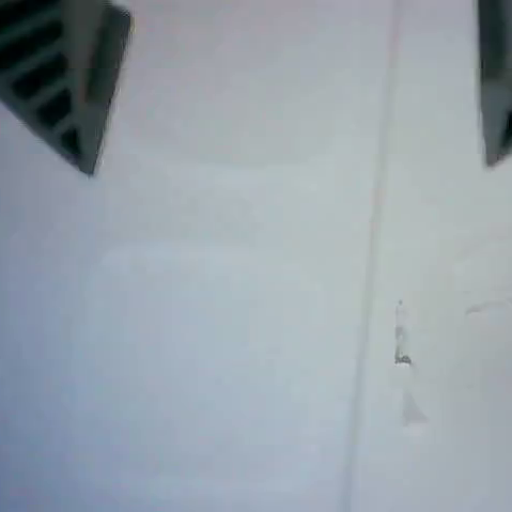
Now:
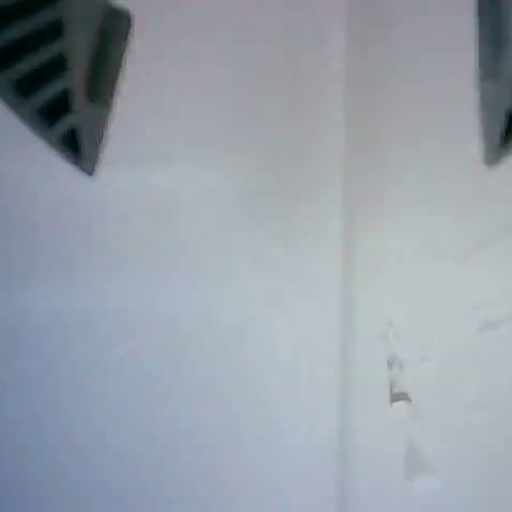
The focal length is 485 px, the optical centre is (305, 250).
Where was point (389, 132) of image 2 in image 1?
[378, 164]
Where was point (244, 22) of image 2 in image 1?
[273, 57]
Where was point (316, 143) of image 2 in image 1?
[322, 167]
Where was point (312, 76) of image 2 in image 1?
[324, 111]
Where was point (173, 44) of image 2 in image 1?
[214, 68]
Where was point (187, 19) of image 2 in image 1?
[227, 47]
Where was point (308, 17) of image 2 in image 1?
[326, 59]
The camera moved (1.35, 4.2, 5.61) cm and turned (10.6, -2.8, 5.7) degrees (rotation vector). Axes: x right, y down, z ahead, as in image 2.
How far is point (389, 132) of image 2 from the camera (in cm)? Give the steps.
Same point in image 1: (378, 164)
Lens distortion: small
Without the rotation = (378, 164) rotated by (-10.6, 2.8, -5.7) degrees = (397, 246)
Shift in y = 246 - 132 = 114 px
Pixels from centre = 246 - 250 = -4 px
Depth = (focal length * move down - pixels from centre * move ahead) / shift = (485 * 4.2 - (-4) * 5.61) / 114 = (2037 - (-22.44)) / 114 = 2059.44 / 114 = 18.1 cm
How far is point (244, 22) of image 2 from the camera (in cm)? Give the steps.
Same point in image 1: (273, 57)
Lens distortion: small
Without the rotation = (273, 57) rotated by (-10.6, 2.8, -5.7) degrees = (284, 158)
Shift in y = 158 - 22 = 136 px
Pixels from centre = 158 - 250 = -92 px
Depth = (focal length * move down - pixels from centre * move ahead) / shift = (485 * 4.2 - (-92) * 5.61) / 136 = (2037 - (-516.12)) / 136 = 2553.12 / 136 = 18.8 cm
